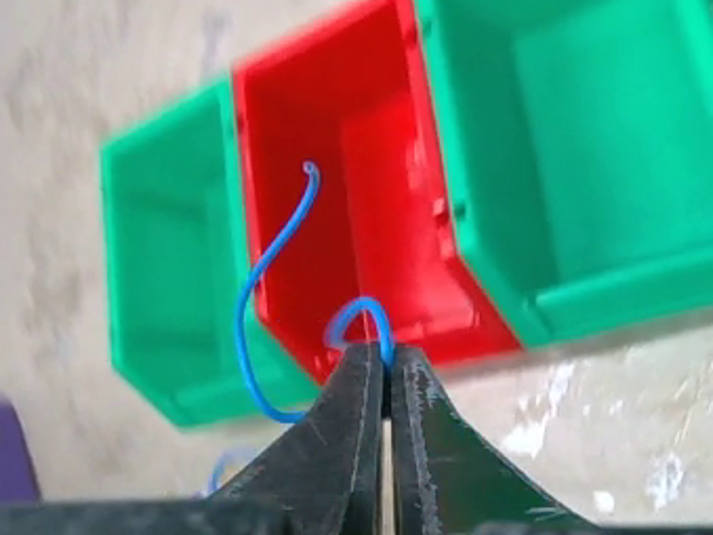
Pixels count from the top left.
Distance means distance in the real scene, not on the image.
(1) Distance of pixel (68, 304) relative to pixel (196, 521)?
Solution: Approx. 67 centimeters.
(2) Camera-to-pixel (141, 104) range?
Solution: Approx. 64 centimeters.
(3) what depth is pixel (610, 411) at
Solution: Approx. 38 centimeters.
(4) Can you tell if pixel (196, 521) is more than 7 centimeters away from the camera? Answer yes or no.
Solution: No.
(5) Please tell me the depth of pixel (68, 304) as seen from the camera.
Solution: Approx. 66 centimeters.
(6) whether pixel (266, 30) is farther from the viewer than pixel (22, 169)
Answer yes or no.
Solution: No.
(7) i need the depth for pixel (314, 420)
Solution: Approx. 11 centimeters.
